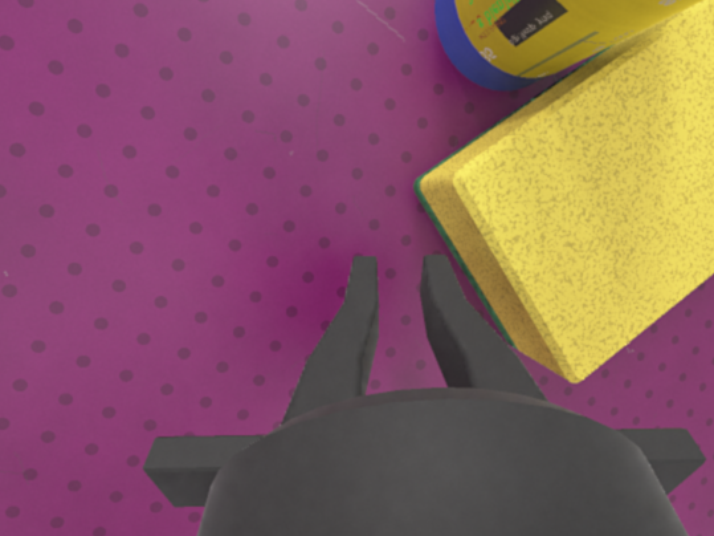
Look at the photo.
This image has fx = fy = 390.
Q1. Of the sponge at (x=631, y=179) and point (x=513, y=101), which has the smaller depth?
A) point (x=513, y=101)
B) the sponge at (x=631, y=179)
A1. B

Q2. how far apart the sponge at (x=631, y=179) and point (x=513, y=101)
A) 0.029 metres
B) 0.048 metres
A2. B

Q3. What's the depth of point (x=678, y=222) in this frame?
A) 0.426 metres
B) 0.218 metres
C) 0.112 metres
A3. C

Q4. What's the z-distance of point (x=68, y=219) from the camera?
A) 0.194 metres
B) 0.115 metres
A4. B

Q5. Could you estimate how far point (x=653, y=51) is from the camera?
A) 0.102 metres
B) 0.206 metres
A5. A

Q6. How far does point (x=661, y=254) lie from the point of view of this shot?
A) 0.113 metres
B) 0.245 metres
A6. A

Q7. Please report the distance between the lens and point (x=198, y=230).
A) 0.122 metres
B) 0.059 metres
C) 0.028 metres
A7. A

